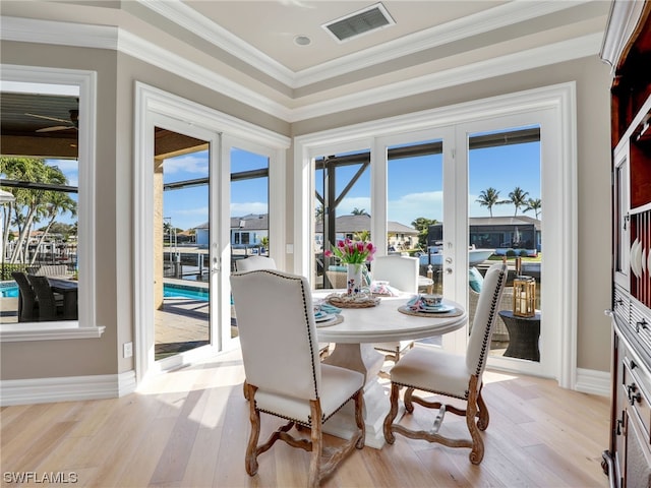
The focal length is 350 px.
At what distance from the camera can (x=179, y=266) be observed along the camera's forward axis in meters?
3.22

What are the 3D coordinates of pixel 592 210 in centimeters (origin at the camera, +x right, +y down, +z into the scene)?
(198, -25, 257)

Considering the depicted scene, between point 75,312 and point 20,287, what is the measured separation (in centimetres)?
48

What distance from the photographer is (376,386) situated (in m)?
2.35

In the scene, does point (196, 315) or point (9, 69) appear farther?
point (196, 315)

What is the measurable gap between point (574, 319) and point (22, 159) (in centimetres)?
443

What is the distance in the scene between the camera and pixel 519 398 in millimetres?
2463

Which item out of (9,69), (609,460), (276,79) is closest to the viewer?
(609,460)

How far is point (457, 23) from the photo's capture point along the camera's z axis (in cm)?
273

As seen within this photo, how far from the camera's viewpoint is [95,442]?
76.3 inches

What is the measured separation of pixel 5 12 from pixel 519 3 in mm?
3485

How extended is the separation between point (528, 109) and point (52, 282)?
4.09m

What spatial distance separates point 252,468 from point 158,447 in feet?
2.01

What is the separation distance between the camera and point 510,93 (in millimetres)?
2865

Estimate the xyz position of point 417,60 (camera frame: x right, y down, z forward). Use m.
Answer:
(0.80, -1.59, 2.99)

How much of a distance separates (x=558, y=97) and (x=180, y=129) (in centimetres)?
312

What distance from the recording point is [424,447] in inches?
73.8

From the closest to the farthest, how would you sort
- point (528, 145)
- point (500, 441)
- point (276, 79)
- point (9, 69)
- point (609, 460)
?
point (609, 460) → point (500, 441) → point (9, 69) → point (528, 145) → point (276, 79)

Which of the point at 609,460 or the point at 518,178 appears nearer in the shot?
the point at 609,460

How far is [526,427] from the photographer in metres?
2.07

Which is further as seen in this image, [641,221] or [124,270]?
[124,270]

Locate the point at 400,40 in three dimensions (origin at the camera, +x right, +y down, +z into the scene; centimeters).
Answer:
(64, -175, 297)

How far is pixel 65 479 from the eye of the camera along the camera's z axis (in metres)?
1.65
